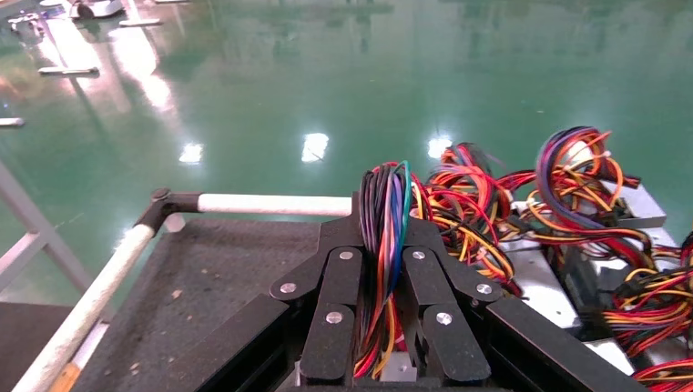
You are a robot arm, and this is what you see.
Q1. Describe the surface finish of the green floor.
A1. The floor is smooth and glossy, with bright spots of light reflected in it.

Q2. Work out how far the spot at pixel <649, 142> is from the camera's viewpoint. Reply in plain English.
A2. In camera coordinates, the spot at pixel <649, 142> has a depth of 1.81m.

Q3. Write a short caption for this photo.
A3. Robot gripper holding a bundle of colorful cables

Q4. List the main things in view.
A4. Black gripper, bundled colored wires, metal boxes, dark cart top, white rail, green floor

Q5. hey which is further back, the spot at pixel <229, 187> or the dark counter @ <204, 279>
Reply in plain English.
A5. In this photo, of the spot at pixel <229, 187> and the dark counter @ <204, 279>, the more distant one is the spot at pixel <229, 187>.

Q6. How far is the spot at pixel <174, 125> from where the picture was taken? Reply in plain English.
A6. Measured from the camera, the spot at pixel <174, 125> is 2.39m away.

